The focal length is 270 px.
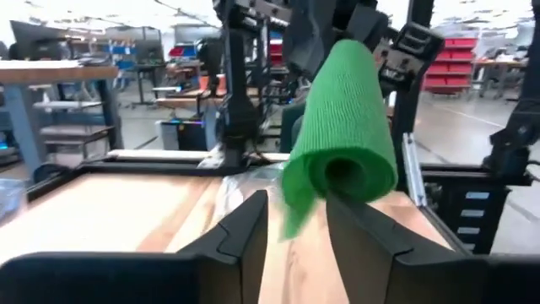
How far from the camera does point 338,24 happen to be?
0.237m

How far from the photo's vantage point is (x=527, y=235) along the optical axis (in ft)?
5.507

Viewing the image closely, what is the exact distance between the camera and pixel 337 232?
0.094 metres

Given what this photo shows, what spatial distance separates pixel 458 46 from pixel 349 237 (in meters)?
5.944

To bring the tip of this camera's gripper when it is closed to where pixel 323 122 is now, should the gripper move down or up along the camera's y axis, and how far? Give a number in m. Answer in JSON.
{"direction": "up", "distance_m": 0.033}

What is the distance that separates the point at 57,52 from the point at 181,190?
424.6 cm

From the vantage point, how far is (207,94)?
2.089 meters

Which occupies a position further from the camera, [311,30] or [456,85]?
[456,85]

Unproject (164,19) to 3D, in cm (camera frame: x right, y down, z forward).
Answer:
(-186.9, -236.5, 475.0)

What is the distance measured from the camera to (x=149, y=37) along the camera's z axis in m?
4.765

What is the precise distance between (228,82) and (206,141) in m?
1.737

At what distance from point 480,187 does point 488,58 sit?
519.5 centimetres

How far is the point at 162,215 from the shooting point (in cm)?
48.2

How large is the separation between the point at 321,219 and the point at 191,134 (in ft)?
6.701

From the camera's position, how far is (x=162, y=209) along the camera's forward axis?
0.501 m

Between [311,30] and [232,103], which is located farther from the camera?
[232,103]

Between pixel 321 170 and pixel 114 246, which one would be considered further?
pixel 114 246

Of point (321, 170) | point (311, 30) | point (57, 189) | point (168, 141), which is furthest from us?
point (168, 141)

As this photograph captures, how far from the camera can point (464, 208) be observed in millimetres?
597

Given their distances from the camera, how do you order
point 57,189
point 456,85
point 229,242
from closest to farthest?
1. point 229,242
2. point 57,189
3. point 456,85

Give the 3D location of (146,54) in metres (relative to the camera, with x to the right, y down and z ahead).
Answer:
(-2.211, -1.759, 4.794)

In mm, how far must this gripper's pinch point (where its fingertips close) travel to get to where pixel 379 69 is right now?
193

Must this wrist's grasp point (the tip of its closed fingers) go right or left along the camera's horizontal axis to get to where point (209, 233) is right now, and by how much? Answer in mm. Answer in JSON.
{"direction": "left", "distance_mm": 26}

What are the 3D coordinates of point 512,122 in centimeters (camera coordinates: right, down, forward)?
(50.1, -6.7, 56.4)

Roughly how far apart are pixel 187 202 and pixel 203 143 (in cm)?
183.7

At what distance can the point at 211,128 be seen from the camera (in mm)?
2168

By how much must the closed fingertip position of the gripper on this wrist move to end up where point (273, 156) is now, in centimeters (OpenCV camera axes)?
(-0.5, -1.3, 61.1)
